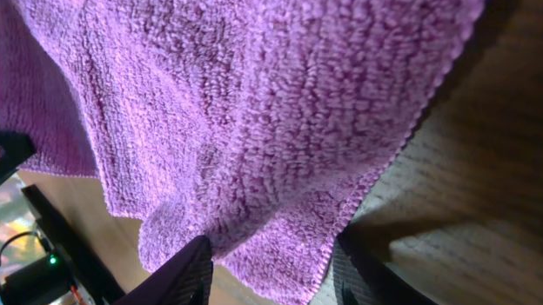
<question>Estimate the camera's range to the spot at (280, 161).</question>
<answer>78 mm</answer>
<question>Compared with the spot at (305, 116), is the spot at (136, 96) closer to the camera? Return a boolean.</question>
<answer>False</answer>
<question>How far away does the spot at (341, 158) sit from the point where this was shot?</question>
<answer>73 mm</answer>
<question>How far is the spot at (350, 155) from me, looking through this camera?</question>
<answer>72 mm</answer>
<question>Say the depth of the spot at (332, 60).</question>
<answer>62 mm</answer>
